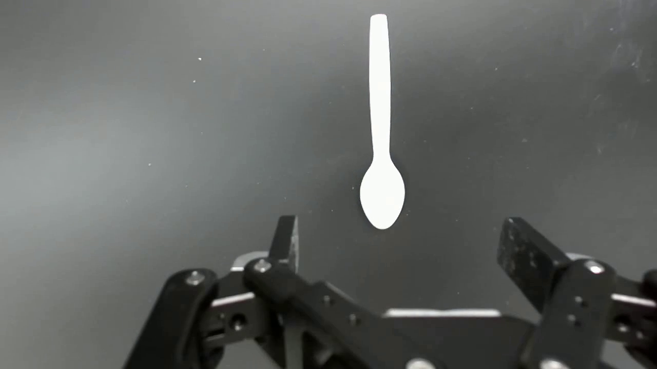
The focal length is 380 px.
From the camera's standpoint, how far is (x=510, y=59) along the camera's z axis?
244mm

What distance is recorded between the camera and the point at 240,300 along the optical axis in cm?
11.2

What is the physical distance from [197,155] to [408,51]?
0.532ft

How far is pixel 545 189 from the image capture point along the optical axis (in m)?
0.273

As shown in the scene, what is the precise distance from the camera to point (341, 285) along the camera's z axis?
1.002 ft

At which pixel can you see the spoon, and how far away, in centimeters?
(381, 113), 25.8 centimeters

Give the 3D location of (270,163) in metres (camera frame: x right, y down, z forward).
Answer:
(-0.044, -0.016, 0.272)

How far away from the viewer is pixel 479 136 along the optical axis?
0.858ft

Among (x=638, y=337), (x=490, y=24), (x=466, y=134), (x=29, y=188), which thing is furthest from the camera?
(x=29, y=188)

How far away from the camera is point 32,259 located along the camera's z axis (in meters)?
0.305

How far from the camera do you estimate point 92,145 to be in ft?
0.891

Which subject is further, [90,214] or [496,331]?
[90,214]

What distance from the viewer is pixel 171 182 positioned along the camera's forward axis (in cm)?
27.9

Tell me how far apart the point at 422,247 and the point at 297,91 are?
0.151m

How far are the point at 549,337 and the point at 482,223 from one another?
217 mm

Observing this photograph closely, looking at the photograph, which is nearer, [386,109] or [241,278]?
[241,278]

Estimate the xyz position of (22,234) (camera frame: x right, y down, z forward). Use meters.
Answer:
(-0.243, 0.038, 0.298)

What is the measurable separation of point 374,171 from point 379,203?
0.082ft
